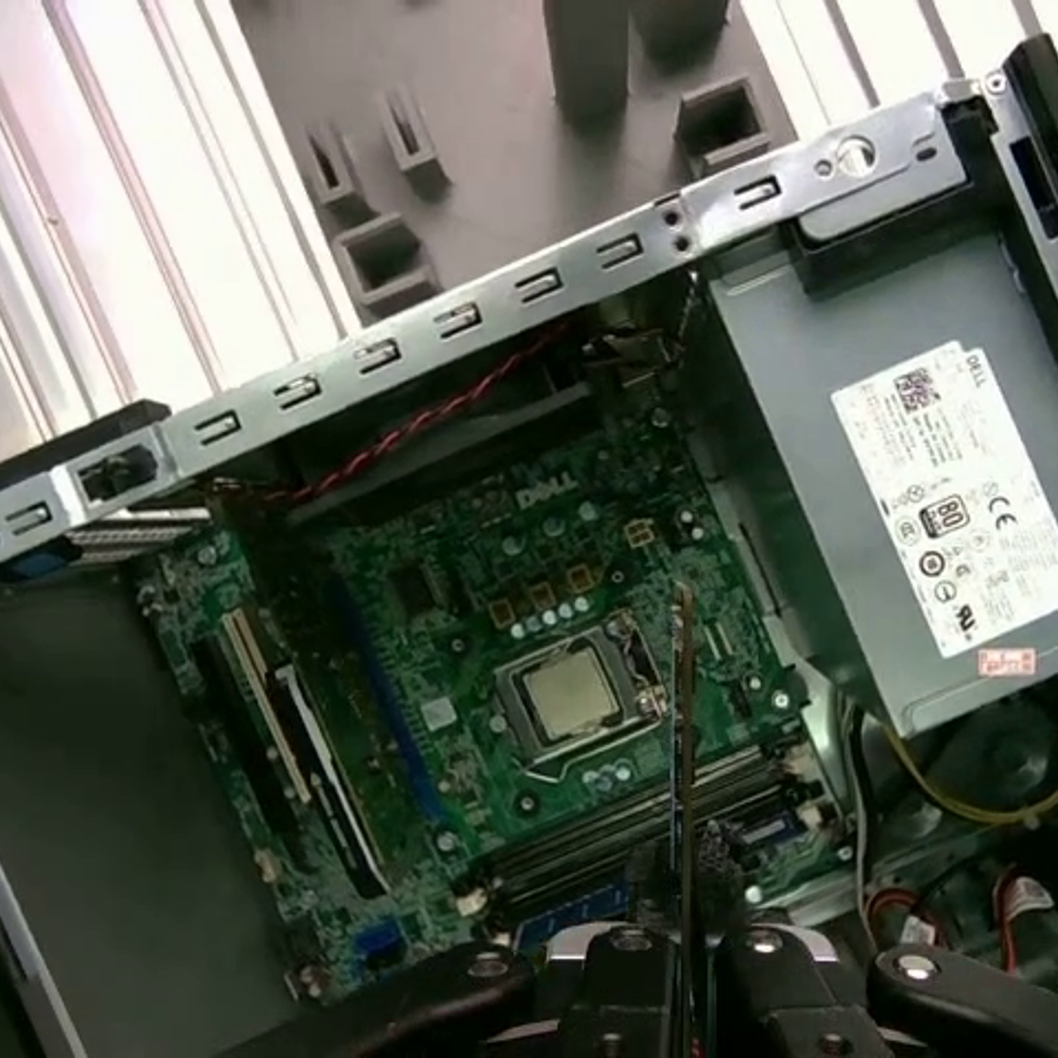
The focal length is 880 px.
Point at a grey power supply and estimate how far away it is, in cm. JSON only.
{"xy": [929, 497], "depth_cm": 23.4}
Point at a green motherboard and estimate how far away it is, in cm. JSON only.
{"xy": [424, 688], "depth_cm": 37.7}
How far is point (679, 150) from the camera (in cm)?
37.7
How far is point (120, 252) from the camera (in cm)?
38.5
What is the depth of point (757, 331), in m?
0.233
